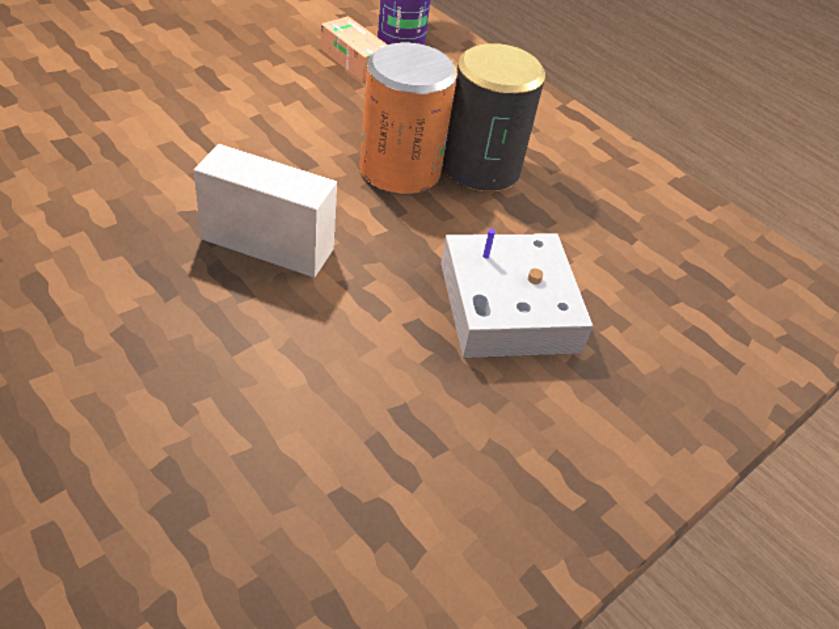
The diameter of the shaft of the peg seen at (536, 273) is 0.4 inches.
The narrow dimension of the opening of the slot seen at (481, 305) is 0.5 inches.
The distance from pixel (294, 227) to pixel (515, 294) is 6.8 inches.
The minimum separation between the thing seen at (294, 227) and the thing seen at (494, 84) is 5.6 inches.
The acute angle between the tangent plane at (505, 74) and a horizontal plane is 0 deg.
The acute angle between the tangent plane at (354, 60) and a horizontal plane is 90 deg.
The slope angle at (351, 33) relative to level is 0 deg.
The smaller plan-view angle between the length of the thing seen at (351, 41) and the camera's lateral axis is 50 deg.
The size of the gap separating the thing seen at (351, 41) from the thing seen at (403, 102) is 4.4 inches.
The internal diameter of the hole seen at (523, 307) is 0.4 inches.
